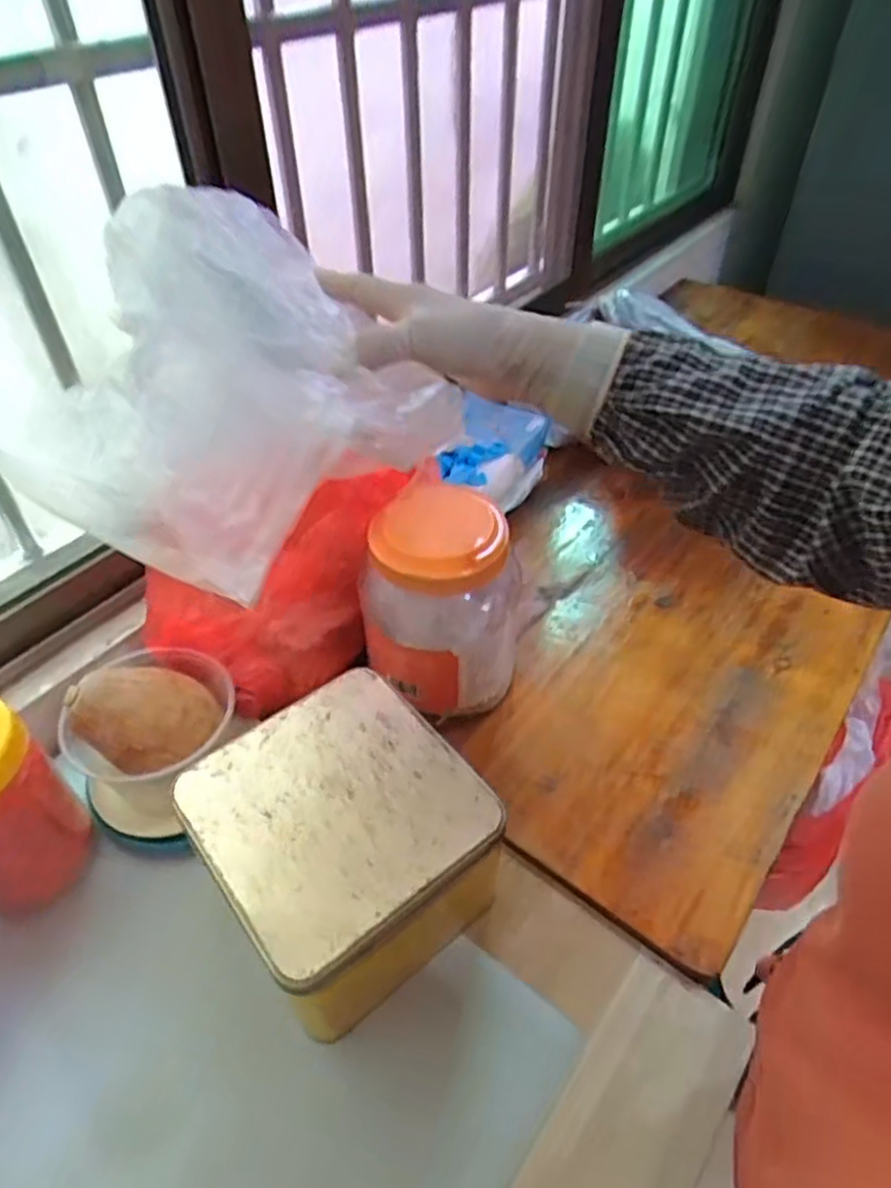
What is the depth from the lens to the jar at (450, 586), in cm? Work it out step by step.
Edge pixels: (440, 479), (440, 720)
Real size parallel to the image plane ≈ 21.5 cm
Apparent size = 720 − 479 = 241 px
Focal length ≈ 720 px
Distance from the camera = focal length × real size ÷ apparent size = 720 × 21.5 ÷ 241 = 64.2 cm
